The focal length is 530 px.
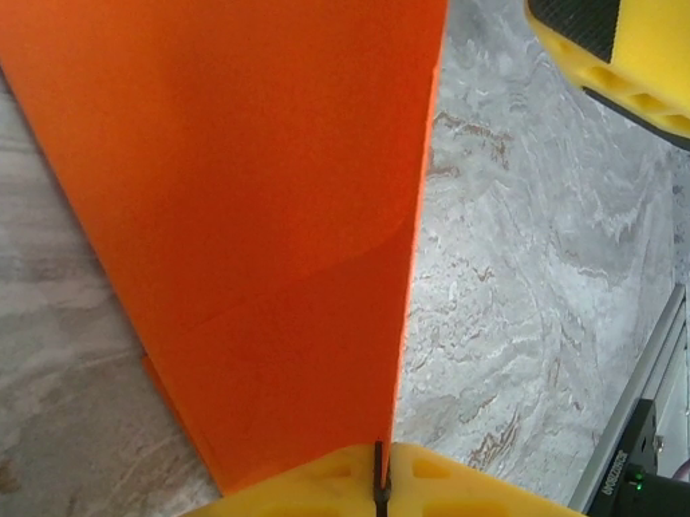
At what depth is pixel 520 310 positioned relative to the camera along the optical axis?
213 mm

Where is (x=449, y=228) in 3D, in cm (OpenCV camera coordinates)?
(3.4, -1.0, 16.9)

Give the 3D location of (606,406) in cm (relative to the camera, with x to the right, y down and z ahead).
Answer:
(16.3, 9.2, 31.5)

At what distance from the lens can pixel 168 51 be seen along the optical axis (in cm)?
8.3

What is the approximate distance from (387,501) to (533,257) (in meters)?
0.17

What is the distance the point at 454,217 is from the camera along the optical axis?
0.561 ft

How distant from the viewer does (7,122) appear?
7.7 centimetres

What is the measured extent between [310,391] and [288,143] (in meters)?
0.04

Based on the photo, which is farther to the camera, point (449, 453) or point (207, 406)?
point (449, 453)

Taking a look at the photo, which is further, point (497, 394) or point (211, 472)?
point (497, 394)

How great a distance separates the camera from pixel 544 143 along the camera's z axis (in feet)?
0.76

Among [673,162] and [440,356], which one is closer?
[440,356]

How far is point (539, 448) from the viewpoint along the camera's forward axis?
0.756 feet

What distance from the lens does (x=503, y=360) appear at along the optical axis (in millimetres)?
201

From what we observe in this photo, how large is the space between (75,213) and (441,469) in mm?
68

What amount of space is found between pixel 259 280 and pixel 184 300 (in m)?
0.01

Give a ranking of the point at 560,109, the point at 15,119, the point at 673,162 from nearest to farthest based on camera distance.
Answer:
the point at 15,119 < the point at 560,109 < the point at 673,162

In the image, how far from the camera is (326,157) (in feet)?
0.30

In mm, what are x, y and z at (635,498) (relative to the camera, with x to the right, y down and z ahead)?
(177, 147, 305)

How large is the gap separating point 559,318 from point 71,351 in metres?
0.22

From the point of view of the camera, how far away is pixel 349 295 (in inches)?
3.69

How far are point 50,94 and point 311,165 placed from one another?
0.04 metres

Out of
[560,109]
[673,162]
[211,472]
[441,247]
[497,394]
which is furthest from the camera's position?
[673,162]
